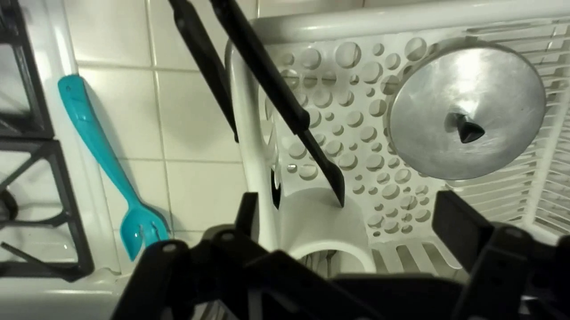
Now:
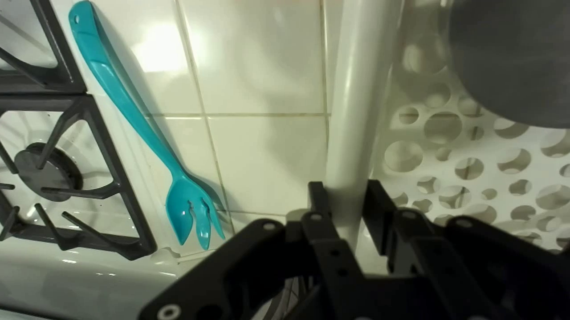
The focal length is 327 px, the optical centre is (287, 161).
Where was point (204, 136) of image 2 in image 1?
[161, 175]
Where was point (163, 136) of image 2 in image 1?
[125, 174]
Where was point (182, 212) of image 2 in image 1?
[135, 234]
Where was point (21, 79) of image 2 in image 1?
out of view
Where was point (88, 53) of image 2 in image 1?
[76, 114]
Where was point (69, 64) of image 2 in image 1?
[44, 116]
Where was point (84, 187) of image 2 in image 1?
[18, 218]
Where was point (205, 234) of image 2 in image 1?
hidden
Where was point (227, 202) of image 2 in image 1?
[173, 224]
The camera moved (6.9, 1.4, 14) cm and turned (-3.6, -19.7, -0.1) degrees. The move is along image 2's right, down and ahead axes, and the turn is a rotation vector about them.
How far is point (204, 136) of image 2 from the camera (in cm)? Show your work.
In image 1: (161, 175)
Lens distortion: small
Without the rotation = (161, 175) rotated by (3.6, 19.7, 0.1) degrees = (279, 154)
Parallax in x = 279 - 204 = 75 px
Pixels from centre = 279 - 287 = -8 px
Depth = (focal length × move right - pixels from centre × move ahead) / parallax = (327 × 6.9 - (-8) × 14) / 75 = (2256.3 - (-112)) / 75 = 2368.3 / 75 = 31.6 cm
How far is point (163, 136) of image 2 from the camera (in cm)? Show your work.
In image 1: (125, 174)
Lens distortion: small
Without the rotation = (125, 174) rotated by (3.6, 19.7, 0.1) degrees = (249, 153)
Parallax in x = 249 - 163 = 86 px
Pixels from centre = 249 - 287 = -38 px
Depth = (focal length × move right - pixels from centre × move ahead) / parallax = (327 × 6.9 - (-38) × 14) / 86 = (2256.3 - (-532)) / 86 = 2788.3 / 86 = 32.4 cm
